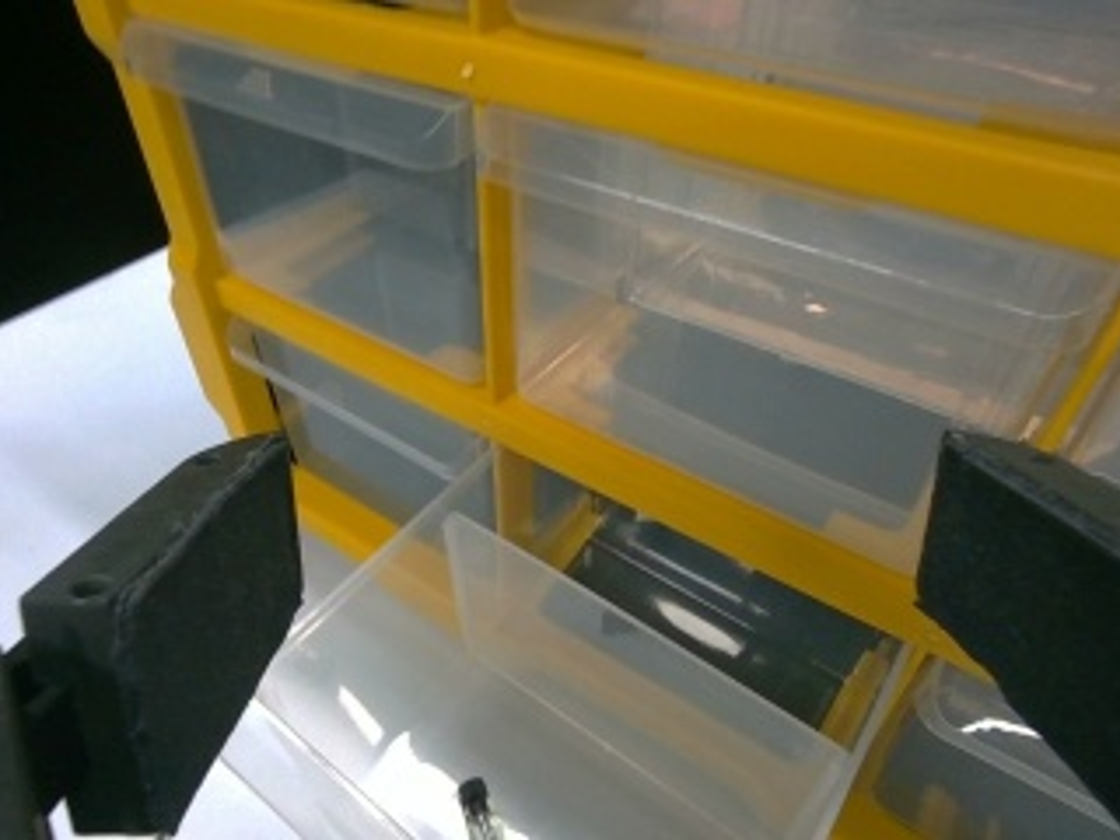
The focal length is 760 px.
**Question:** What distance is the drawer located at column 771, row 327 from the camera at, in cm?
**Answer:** 15.7 cm

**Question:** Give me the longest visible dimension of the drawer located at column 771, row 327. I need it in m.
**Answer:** 0.114 m

